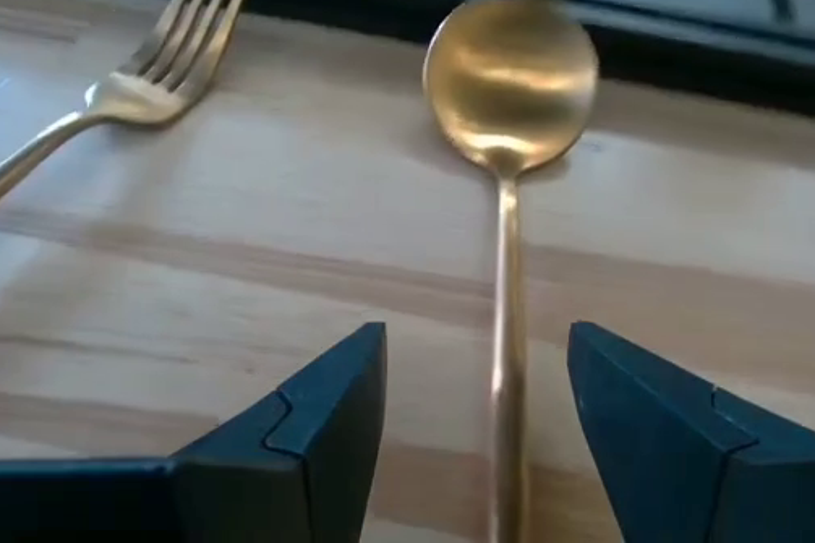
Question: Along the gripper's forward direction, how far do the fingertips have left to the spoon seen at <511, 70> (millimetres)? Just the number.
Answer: 59

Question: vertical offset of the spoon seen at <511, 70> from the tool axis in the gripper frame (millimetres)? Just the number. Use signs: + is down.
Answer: -52

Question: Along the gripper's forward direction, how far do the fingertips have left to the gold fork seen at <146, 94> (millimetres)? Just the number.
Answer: 54

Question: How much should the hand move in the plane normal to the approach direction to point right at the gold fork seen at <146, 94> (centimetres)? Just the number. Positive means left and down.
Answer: (9.1, -4.6)

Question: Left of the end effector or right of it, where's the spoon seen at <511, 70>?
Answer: right

